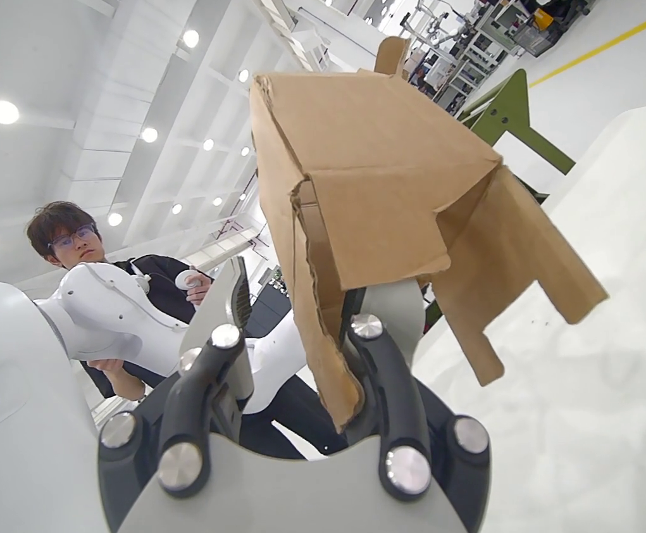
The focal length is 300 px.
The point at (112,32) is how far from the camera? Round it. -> ~237cm
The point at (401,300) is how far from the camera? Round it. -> ~10cm
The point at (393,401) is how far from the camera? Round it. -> ~7cm
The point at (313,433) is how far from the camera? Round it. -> ~90cm
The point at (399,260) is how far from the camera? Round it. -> ~10cm
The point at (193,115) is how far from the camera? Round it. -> ~393cm
